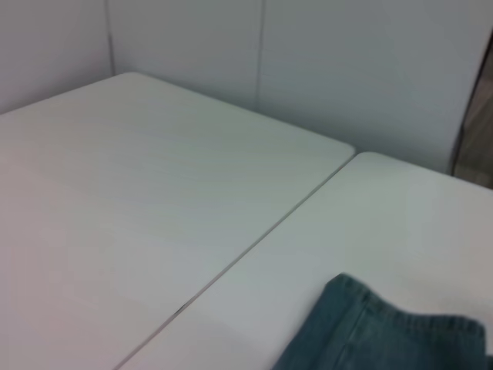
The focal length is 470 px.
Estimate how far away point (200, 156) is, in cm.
80.0
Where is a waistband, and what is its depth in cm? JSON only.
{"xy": [434, 323], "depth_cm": 50.8}
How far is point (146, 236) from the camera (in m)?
0.62
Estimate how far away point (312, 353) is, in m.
0.47
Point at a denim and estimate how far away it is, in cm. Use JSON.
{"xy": [351, 331], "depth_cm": 49.7}
